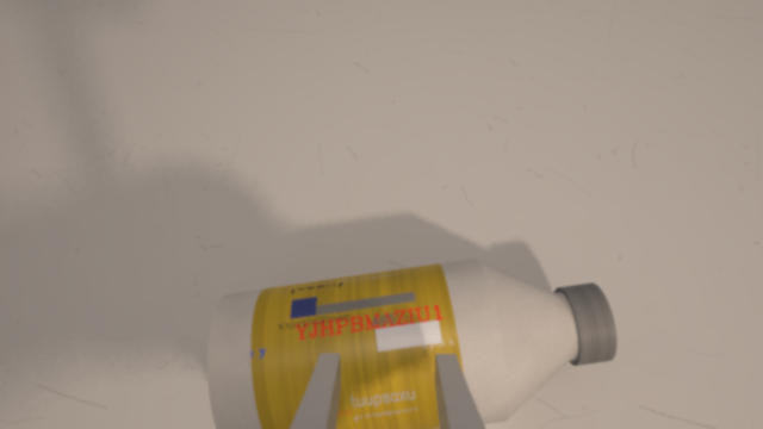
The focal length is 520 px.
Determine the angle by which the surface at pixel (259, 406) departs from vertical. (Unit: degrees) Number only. 58
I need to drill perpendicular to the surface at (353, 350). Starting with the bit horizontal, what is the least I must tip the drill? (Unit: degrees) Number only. 86
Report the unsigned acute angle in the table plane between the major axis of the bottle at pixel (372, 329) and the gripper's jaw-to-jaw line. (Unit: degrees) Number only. 7
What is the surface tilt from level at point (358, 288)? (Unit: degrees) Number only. 41
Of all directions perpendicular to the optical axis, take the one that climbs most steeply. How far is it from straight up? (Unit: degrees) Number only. 67
